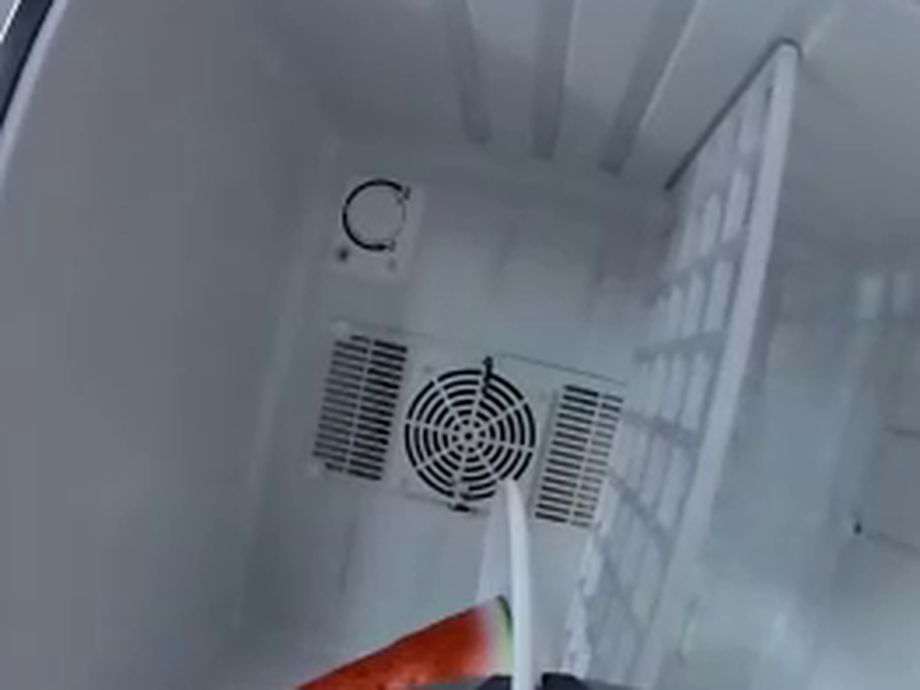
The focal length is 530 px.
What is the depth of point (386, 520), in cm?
33.4
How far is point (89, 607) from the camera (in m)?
0.183
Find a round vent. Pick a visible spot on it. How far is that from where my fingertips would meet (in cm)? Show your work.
Where the fingertips would meet: pixel (509, 676), depth ≈ 10.7 cm
Round vent: pixel (463, 436), depth ≈ 31.9 cm
Forward = object depth - fingertip depth = 31.9 - 10.7 = 21.2 cm
Right of the fingertips ≈ -4.1 cm
Down from the fingertips ≈ -4.8 cm
Distance = sqrt(forward^2 + right^2 + down^2) = sqrt(21.2^2 + (-4.1)^2 + (-4.8)^2) = 22.1 cm
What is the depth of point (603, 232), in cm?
32.0
